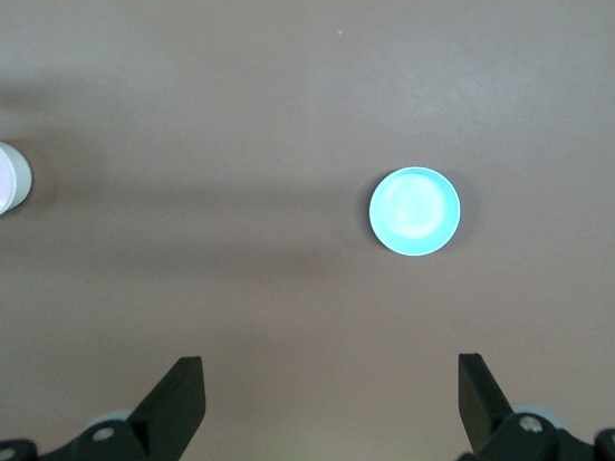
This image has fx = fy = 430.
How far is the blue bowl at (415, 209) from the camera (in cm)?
59.2
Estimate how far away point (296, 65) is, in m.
0.60
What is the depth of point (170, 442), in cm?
12.4
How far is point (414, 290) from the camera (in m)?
0.65
